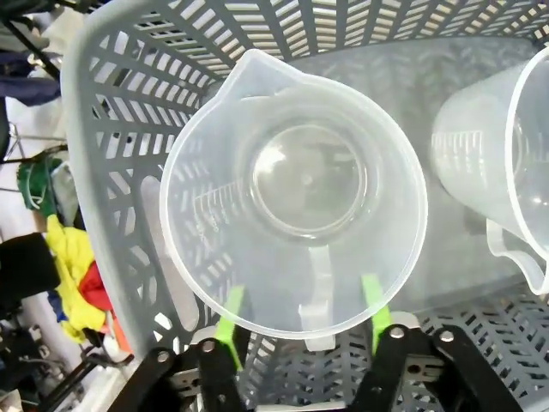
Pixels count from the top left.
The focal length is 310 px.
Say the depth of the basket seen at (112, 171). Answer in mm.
120 mm
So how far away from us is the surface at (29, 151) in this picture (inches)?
46.0 in
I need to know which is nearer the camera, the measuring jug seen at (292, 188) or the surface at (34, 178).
The measuring jug seen at (292, 188)
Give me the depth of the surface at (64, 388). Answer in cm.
107.3 cm
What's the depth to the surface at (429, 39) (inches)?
7.0 in
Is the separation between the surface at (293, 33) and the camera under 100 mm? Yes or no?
No
